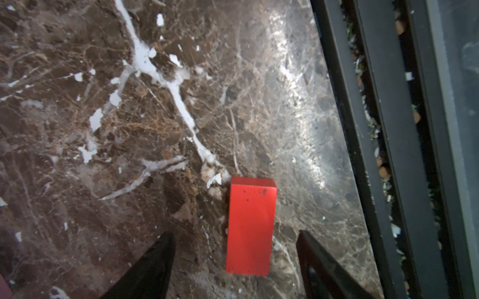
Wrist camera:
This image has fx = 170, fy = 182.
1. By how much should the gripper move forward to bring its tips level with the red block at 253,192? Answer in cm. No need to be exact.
The red block at 253,192: 2 centimeters.
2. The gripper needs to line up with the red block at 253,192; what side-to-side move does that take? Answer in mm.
About 12 millimeters right, I think.
